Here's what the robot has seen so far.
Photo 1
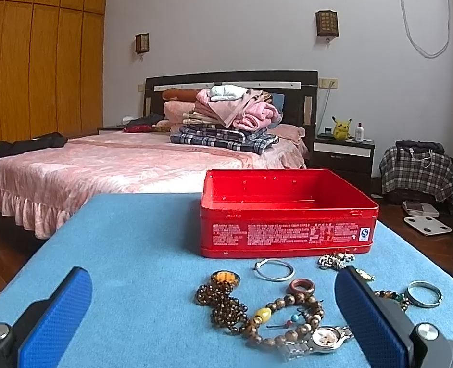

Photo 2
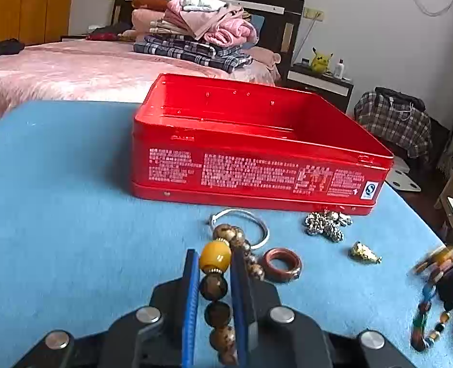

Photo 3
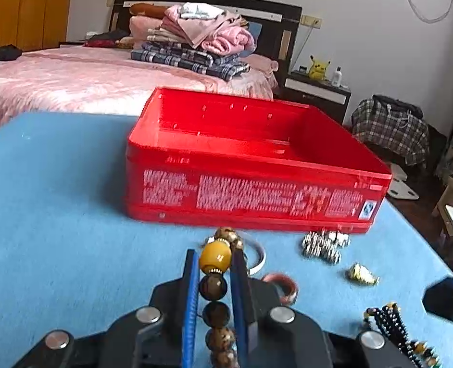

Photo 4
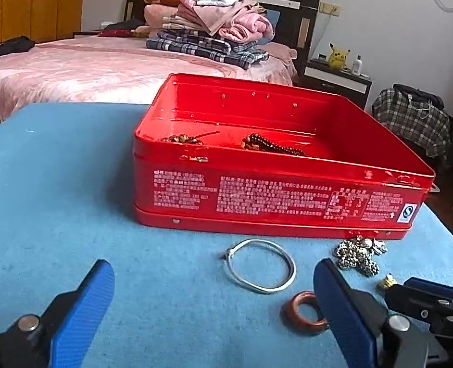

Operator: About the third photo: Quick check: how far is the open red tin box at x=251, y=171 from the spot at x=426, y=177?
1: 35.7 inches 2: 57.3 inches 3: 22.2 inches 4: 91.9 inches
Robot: 4
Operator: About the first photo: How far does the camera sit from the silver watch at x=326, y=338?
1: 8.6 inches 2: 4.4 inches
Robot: 1
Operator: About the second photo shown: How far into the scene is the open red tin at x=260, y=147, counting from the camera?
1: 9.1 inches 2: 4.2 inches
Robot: 1
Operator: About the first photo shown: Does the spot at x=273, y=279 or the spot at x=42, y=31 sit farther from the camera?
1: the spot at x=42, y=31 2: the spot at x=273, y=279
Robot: 1
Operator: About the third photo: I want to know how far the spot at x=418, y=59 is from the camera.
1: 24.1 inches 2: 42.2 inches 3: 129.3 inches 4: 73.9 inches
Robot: 4
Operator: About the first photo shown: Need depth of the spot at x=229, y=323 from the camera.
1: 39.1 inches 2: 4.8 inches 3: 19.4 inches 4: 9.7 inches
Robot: 4
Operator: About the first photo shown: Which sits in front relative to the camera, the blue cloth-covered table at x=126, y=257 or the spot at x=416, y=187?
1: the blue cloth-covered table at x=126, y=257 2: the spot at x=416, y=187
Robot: 1
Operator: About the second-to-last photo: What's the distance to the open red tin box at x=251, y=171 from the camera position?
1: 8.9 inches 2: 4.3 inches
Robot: 1
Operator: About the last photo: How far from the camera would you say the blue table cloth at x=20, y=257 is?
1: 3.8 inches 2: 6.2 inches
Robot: 2
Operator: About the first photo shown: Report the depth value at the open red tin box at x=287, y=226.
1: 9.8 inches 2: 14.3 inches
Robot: 2
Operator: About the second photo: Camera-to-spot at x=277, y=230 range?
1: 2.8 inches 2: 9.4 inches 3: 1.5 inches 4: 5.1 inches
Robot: 2
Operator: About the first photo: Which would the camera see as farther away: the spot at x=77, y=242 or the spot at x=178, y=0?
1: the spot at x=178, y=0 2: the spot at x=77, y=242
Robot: 1
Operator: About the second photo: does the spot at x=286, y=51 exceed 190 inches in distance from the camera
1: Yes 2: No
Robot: 2
